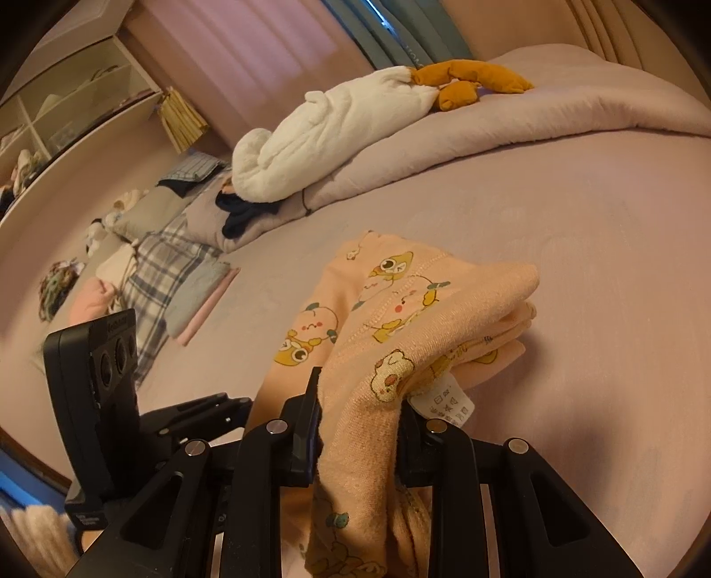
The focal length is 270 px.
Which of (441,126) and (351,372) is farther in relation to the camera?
(441,126)

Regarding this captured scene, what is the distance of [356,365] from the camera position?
0.099 meters

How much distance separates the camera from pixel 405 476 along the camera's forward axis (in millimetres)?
66

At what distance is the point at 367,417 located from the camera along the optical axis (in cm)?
7.7

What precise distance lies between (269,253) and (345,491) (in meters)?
0.639

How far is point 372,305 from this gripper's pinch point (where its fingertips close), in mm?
37

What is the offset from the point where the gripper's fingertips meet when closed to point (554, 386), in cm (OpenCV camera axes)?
(13.2, 1.7, 1.5)

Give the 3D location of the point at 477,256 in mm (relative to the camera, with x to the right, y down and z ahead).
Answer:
(126, -52, 263)

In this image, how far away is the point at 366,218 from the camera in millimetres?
464

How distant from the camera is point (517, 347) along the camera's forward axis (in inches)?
5.09

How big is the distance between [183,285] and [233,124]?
1.125m

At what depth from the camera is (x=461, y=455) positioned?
64 millimetres

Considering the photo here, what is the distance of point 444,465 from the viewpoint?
62mm

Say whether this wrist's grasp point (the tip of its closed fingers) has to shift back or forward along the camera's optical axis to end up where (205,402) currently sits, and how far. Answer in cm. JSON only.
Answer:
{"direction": "forward", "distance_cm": 3.0}

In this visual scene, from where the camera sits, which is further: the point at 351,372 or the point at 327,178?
the point at 327,178

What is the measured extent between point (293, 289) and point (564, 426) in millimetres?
410

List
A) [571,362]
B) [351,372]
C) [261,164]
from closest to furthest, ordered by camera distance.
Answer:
[351,372]
[571,362]
[261,164]

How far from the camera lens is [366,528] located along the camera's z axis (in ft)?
0.208

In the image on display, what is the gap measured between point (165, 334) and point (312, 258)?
0.631m

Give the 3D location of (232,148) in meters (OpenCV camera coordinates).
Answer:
(-0.754, -0.961, 1.341)

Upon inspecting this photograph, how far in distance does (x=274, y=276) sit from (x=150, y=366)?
0.586m

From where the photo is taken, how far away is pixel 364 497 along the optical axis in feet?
0.221

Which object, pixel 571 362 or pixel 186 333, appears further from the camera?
pixel 186 333

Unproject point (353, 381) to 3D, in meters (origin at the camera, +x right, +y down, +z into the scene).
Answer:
(-0.001, 0.025, 0.089)

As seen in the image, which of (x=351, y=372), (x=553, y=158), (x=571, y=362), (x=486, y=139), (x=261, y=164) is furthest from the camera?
(x=261, y=164)

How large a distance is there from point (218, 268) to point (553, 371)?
0.723m

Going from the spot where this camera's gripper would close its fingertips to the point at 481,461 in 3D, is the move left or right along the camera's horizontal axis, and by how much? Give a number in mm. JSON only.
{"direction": "right", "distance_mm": 36}
